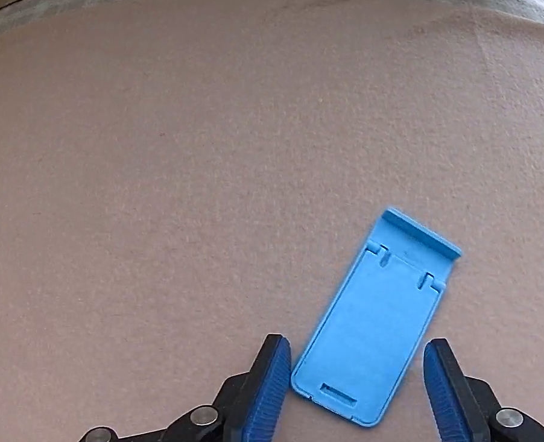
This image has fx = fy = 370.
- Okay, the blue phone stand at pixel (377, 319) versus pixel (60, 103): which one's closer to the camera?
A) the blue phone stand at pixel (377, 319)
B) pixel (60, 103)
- A
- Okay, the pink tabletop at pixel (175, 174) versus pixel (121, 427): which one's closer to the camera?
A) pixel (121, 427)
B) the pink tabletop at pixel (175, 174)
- A
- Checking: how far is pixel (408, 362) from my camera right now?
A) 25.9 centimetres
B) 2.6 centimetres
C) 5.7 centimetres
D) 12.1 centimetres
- D
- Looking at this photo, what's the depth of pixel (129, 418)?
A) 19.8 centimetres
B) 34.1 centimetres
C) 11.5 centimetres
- C
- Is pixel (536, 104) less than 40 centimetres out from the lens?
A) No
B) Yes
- B
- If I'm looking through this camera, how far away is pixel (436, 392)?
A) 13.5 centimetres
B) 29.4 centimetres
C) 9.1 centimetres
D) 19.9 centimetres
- C
